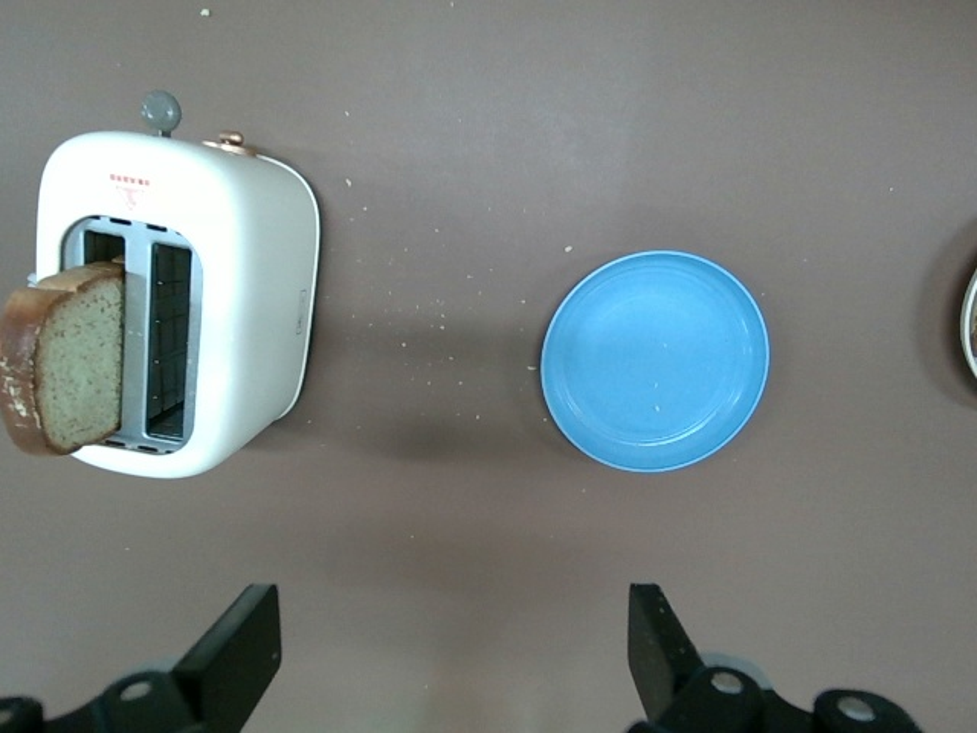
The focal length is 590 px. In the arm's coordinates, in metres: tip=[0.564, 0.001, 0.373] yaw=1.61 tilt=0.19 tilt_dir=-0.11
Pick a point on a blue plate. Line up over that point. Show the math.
Blue plate: at (657, 347)
Where the gripper would land: (493, 326)
Offset right in the image ≈ 0.146 m
Offset up in the image ≈ -0.021 m
Image right, in the arm's axes = (cos(yaw), sin(yaw)) = (cos(1.61), sin(1.61)) = (-0.039, 0.999)
Image up, in the arm's axes = (-sin(yaw), cos(yaw)) = (-0.999, -0.039)
Move = offset right × image right + offset up × image up = 0.146 × (-0.039, 0.999) + (-0.021) × (-0.999, -0.039) = (0.015, 0.147) m
Target = tip + move = (0.564, 0.001) + (0.015, 0.147) = (0.579, 0.148) m
Distance to move = √(0.015² + 0.147²) = 0.148 m
Lined up before moving (within 0.02 m)? 0.148 ≥ 0.02, so no
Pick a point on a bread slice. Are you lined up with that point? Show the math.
Bread slice: at (58, 324)
Where the gripper would land: (493, 326)
Offset right in the image ≈ -0.229 m
Offset up in the image ≈ 0.047 m
Image right, in the arm's axes = (cos(yaw), sin(yaw)) = (cos(1.61), sin(1.61)) = (-0.039, 0.999)
Image up, in the arm's axes = (-sin(yaw), cos(yaw)) = (-0.999, -0.039)
Move = offset right × image right + offset up × image up = -0.229 × (-0.039, 0.999) + 0.047 × (-0.999, -0.039) = (-0.038, -0.231) m
Target = tip + move = (0.564, 0.001) + (-0.038, -0.231) = (0.526, -0.230) m
Distance to move = √((-0.038)² + (-0.231)²) = 0.234 m
Lined up (within 0.02 m)? 0.234 ≥ 0.02, so no
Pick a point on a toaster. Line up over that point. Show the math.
Toaster: at (211, 222)
Where the gripper would land: (493, 326)
Offset right in the image ≈ -0.164 m
Offset up in the image ≈ 0.099 m
Image right, in the arm's axes = (cos(yaw), sin(yaw)) = (cos(1.61), sin(1.61)) = (-0.039, 0.999)
Image up, in the arm's axes = (-sin(yaw), cos(yaw)) = (-0.999, -0.039)
Move = offset right × image right + offset up × image up = -0.164 × (-0.039, 0.999) + 0.099 × (-0.999, -0.039) = (-0.093, -0.168) m
Target = tip + move = (0.564, 0.001) + (-0.093, -0.168) = (0.471, -0.167) m
Distance to move = √((-0.093)² + (-0.168)²) = 0.192 m
Lined up before moving (within 0.02 m)? 0.192 ≥ 0.02, so no
